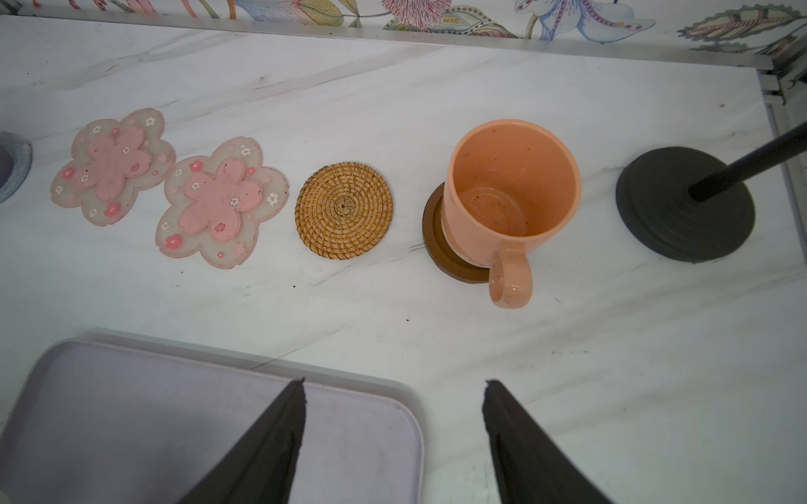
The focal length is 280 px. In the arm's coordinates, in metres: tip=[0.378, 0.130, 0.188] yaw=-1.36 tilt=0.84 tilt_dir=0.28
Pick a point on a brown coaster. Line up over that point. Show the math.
Brown coaster: at (436, 244)
Spot straight below the gripper: (409, 375)
Gap right in the picture ≈ 0.028 m
Gap up in the picture ≈ 0.113 m
Picture right, in the arm's axes = (cos(yaw), sin(yaw)) = (cos(-1.36), sin(-1.36)) = (0.209, -0.978)
Picture up, in the arm's axes = (-sin(yaw), cos(yaw)) = (0.978, 0.209)
Move = gap right · picture right + gap up · picture up = 0.028 · (0.209, -0.978) + 0.113 · (0.978, 0.209) = (0.116, -0.004) m
Target = tip + move = (0.378, 0.130) + (0.116, -0.004) = (0.494, 0.126) m
Length of the move = √(0.116² + (-0.004)²) = 0.116 m
Lined up to begin with (within 0.02 m)? 0.116 ≥ 0.02, so no
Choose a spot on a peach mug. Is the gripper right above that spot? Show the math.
Peach mug: at (511, 187)
Spot straight below the gripper: (409, 375)
Gap right in the picture ≈ 0.100 m
Gap up in the picture ≈ 0.155 m
Picture right, in the arm's axes = (cos(yaw), sin(yaw)) = (cos(-1.36), sin(-1.36)) = (0.209, -0.978)
Picture up, in the arm's axes = (-sin(yaw), cos(yaw)) = (0.978, 0.209)
Move = gap right · picture right + gap up · picture up = 0.100 · (0.209, -0.978) + 0.155 · (0.978, 0.209) = (0.172, -0.065) m
Target = tip + move = (0.378, 0.130) + (0.172, -0.065) = (0.550, 0.065) m
Length of the move = √(0.172² + (-0.065)²) = 0.184 m
Lined up (within 0.02 m)? 0.184 ≥ 0.02, so no
